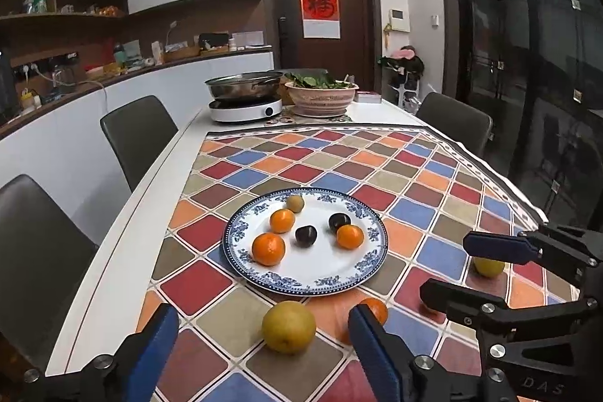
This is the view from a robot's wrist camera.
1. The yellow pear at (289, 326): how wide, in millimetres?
48
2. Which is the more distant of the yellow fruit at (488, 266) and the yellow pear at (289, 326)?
yellow fruit
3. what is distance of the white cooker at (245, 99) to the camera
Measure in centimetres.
79.7
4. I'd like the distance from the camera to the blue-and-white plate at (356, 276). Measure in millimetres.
292
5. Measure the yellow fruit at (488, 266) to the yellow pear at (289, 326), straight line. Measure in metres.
0.268
